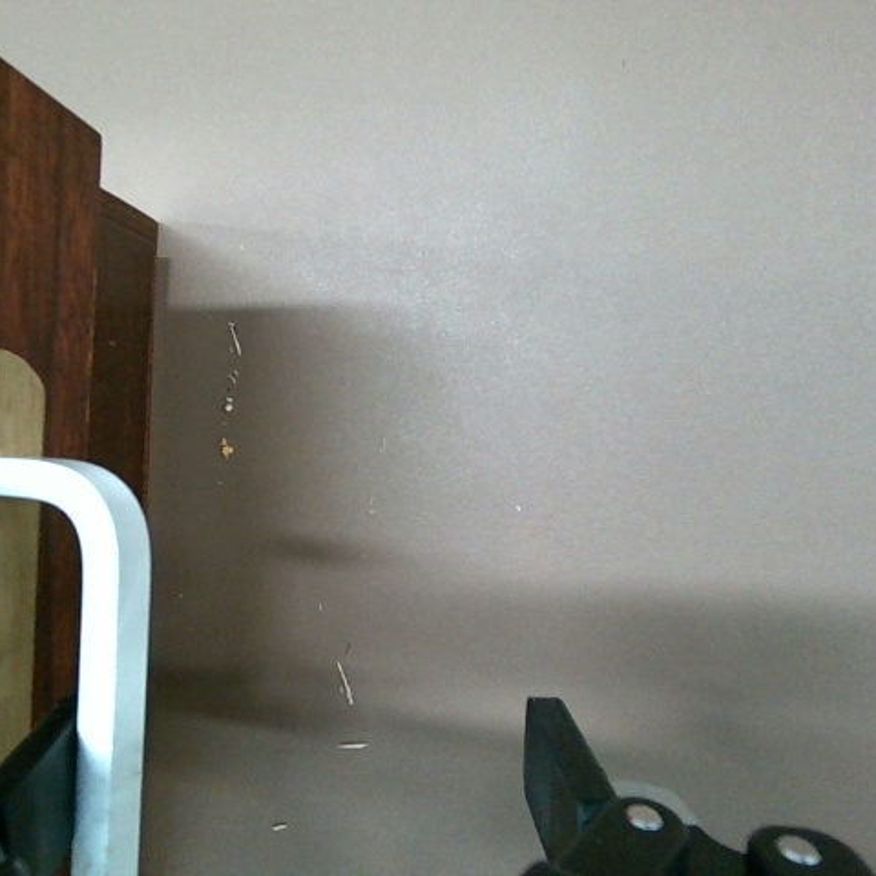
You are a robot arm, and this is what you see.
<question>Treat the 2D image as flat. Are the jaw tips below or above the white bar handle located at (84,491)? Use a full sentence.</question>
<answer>The jaw tips appear below the white bar handle located at (84,491) in the 2D image.</answer>
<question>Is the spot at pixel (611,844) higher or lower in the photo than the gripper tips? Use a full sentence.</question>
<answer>In the photo, the spot at pixel (611,844) appears lower than the gripper tips.</answer>
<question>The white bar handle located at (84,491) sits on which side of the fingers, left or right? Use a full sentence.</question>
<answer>With the gripper as reference, the white bar handle located at (84,491) sits to the left.</answer>
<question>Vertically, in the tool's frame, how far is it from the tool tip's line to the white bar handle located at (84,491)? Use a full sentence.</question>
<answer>From the hand camera's perspective, the white bar handle located at (84,491) is offset from the gripper centerline by 2.2 inches up.</answer>
